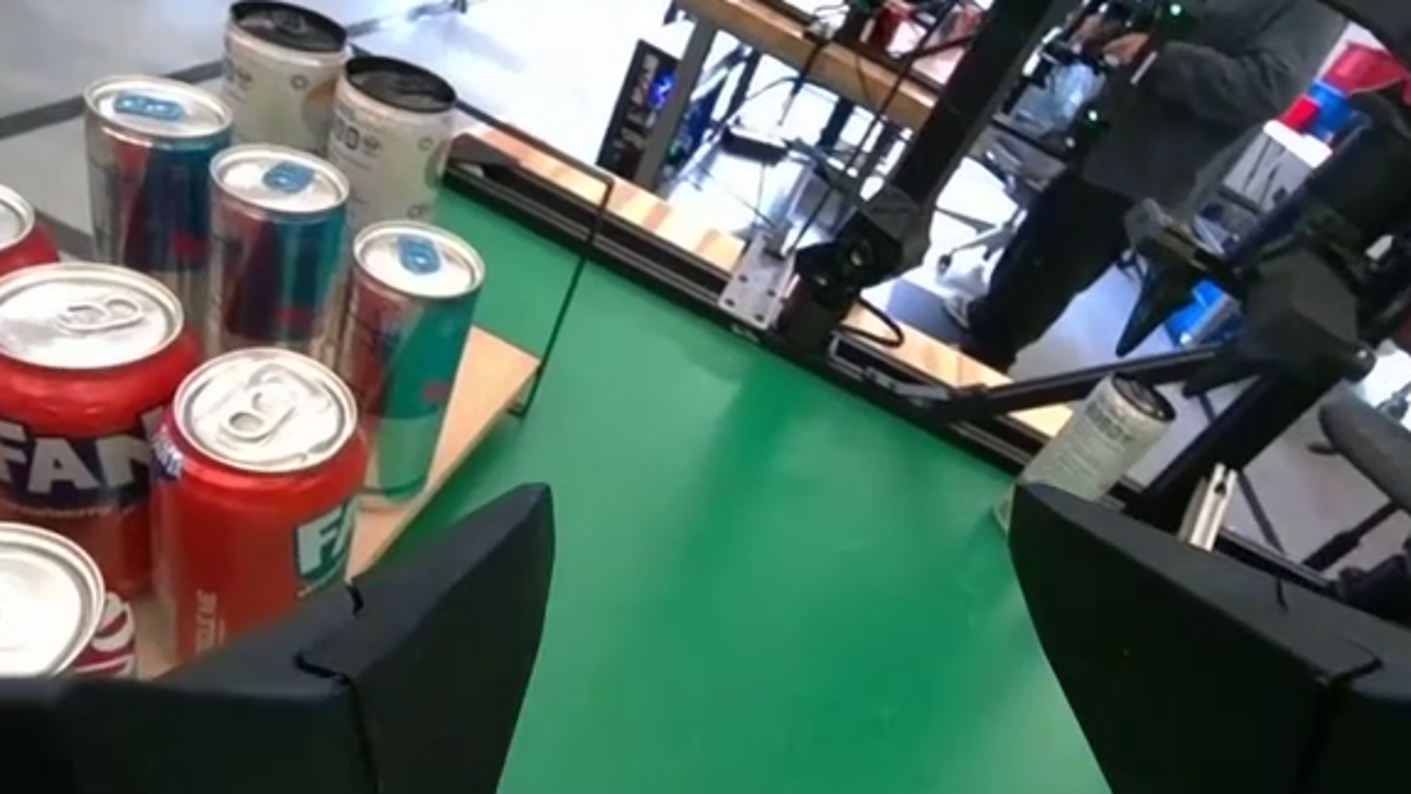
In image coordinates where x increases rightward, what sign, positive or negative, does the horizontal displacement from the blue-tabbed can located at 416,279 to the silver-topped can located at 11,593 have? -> Negative
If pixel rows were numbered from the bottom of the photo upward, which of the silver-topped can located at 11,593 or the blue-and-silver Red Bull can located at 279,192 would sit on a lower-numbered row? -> The silver-topped can
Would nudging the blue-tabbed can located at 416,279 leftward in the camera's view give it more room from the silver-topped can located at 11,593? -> No
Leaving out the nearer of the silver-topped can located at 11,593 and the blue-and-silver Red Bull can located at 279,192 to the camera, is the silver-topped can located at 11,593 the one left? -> No
